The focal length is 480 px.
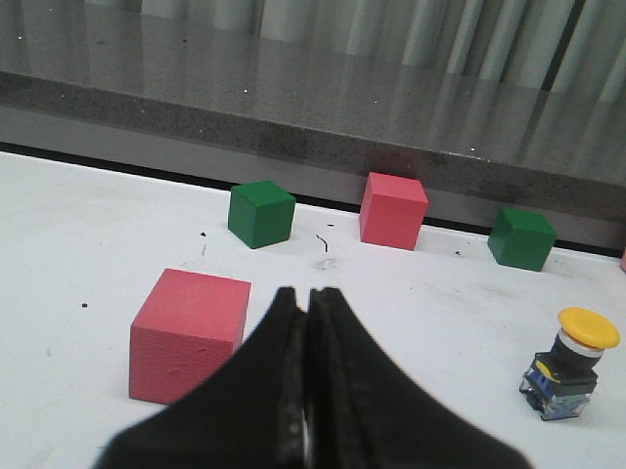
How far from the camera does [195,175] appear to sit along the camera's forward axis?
22.92 inches

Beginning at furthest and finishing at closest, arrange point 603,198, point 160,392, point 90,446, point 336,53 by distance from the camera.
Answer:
point 336,53
point 603,198
point 160,392
point 90,446

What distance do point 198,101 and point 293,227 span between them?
7.40 inches

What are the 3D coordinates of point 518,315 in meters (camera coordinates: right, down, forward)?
(0.192, 0.096, 0.452)

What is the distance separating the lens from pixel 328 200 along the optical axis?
23.20 inches

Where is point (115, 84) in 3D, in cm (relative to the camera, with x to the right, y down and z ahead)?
(-22.9, -14.9, 56.0)

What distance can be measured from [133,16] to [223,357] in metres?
0.957

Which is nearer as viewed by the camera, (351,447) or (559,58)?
(351,447)

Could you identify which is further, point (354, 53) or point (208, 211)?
point (354, 53)

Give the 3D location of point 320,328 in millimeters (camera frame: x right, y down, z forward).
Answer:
(1, 25, 105)

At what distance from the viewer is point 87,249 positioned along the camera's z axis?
1.403ft

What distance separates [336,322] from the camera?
0.101 m

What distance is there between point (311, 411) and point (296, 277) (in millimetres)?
348

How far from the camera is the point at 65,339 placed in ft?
1.085

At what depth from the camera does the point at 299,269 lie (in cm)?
45.8

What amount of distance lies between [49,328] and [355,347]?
1.043 feet

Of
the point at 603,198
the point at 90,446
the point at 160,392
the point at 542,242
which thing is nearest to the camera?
the point at 90,446

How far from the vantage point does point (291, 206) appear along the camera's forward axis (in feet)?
1.577

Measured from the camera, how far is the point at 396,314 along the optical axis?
0.420 metres

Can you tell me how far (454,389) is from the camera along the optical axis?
352 mm

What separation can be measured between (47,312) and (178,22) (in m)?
0.872

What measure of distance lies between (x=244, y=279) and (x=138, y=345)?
0.518 feet

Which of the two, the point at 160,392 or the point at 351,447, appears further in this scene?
the point at 160,392
